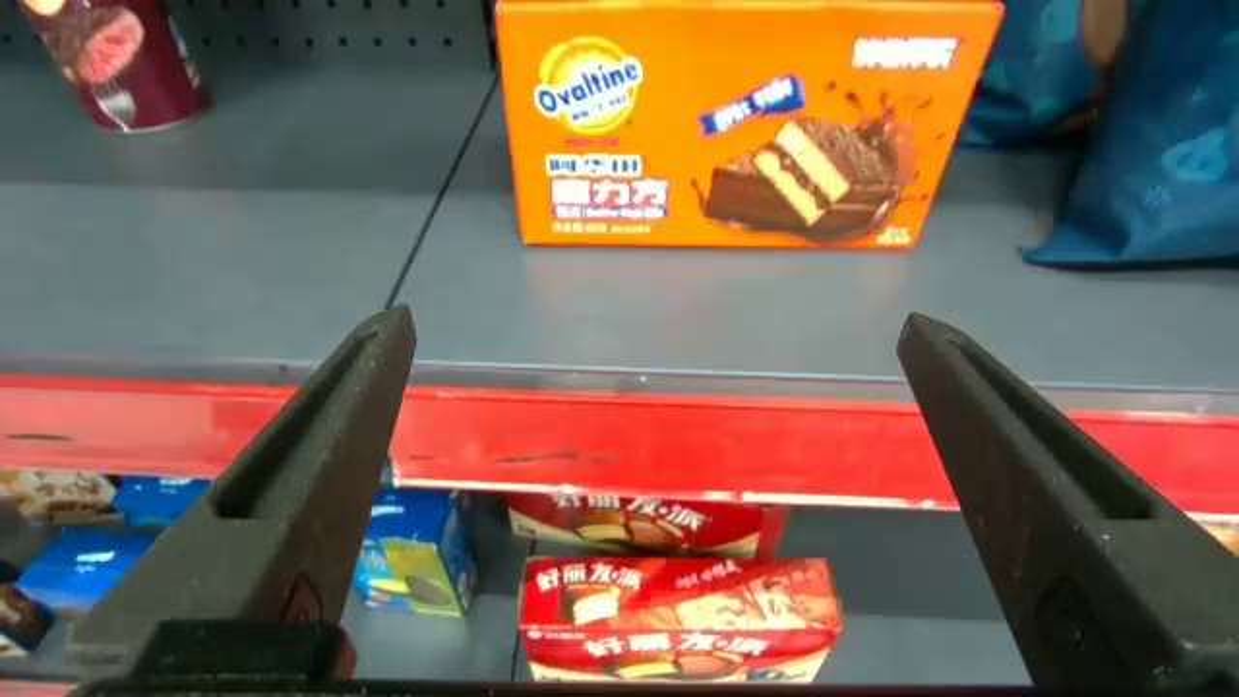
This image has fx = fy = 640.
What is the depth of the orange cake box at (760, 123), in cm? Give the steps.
Actual size ≈ 17.2 cm
Edges: (508, 123), (959, 123)
Apparent size = 959 - 508 = 451 px
Distance = focal length * actual size / apparent size = 640 * 17.2 / 451 = 24.4 cm
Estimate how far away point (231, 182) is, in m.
0.327
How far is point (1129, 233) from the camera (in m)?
0.261
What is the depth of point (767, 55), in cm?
22.1
